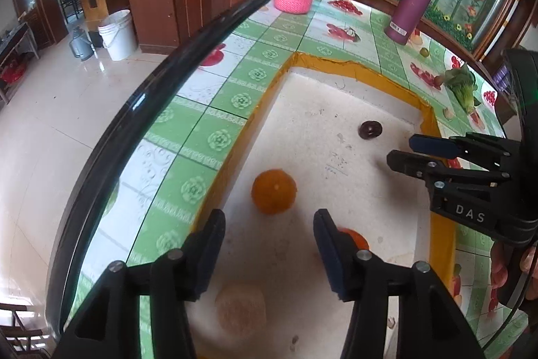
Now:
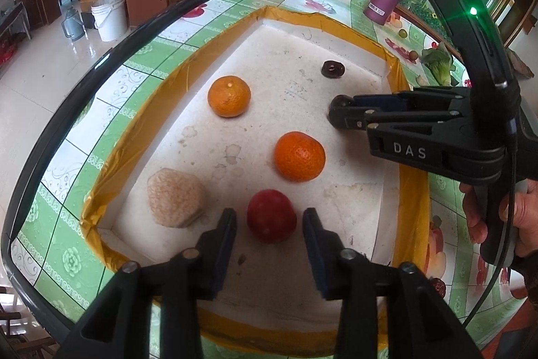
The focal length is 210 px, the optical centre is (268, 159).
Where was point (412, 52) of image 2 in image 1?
[437, 78]
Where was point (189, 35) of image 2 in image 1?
[213, 93]
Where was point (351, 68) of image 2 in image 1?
[386, 121]
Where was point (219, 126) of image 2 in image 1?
[264, 221]
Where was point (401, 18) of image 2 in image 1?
[420, 33]
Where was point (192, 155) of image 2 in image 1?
[243, 255]
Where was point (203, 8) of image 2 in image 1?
[222, 51]
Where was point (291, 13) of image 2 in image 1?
[323, 61]
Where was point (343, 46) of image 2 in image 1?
[378, 96]
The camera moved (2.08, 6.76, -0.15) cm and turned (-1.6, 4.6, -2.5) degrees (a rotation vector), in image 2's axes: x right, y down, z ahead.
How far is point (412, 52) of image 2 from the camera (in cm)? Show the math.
Same point in image 1: (437, 78)
Lens distortion: too large to triangulate
Depth ~ 32.5 cm
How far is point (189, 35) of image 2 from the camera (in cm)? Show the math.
Same point in image 1: (213, 93)
Lens distortion: too large to triangulate
Depth ~ 20.4 cm
